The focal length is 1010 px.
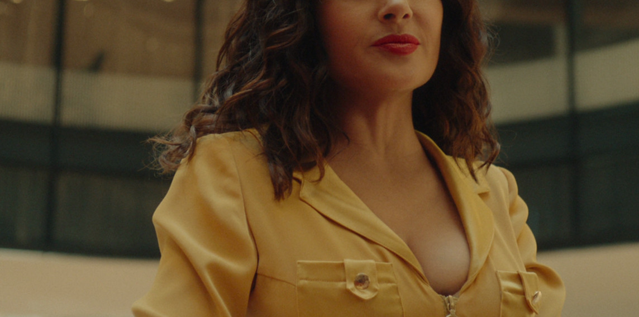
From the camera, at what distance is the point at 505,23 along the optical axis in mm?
10489

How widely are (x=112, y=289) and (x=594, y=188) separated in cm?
558

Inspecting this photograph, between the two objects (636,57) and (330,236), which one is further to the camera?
(636,57)

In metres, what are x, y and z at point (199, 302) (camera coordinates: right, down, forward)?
(-0.18, 0.22, 1.57)

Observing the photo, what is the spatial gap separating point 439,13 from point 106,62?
925 cm

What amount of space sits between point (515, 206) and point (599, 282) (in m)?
9.04

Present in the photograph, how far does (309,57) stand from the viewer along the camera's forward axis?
75.0 inches

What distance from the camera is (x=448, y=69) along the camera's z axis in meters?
2.11

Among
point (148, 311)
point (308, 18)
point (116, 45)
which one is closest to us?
point (148, 311)

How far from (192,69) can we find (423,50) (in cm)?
944

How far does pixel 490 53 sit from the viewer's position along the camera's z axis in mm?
2285

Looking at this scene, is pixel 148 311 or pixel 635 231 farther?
pixel 635 231

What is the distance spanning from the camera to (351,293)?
1.62m

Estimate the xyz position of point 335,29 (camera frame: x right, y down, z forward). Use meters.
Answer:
(0.03, -0.24, 1.84)

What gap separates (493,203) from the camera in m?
1.96

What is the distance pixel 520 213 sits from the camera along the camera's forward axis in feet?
6.72

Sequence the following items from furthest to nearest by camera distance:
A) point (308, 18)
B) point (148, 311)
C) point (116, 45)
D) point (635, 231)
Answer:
point (116, 45) → point (635, 231) → point (308, 18) → point (148, 311)

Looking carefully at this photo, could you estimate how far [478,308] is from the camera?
1674mm

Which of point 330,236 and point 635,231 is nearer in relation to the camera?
point 330,236

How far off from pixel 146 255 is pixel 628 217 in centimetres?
472

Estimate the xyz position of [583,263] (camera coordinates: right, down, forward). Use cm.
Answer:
(258, 102, 985)

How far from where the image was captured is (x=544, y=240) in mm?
9623

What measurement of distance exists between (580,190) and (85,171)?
491cm
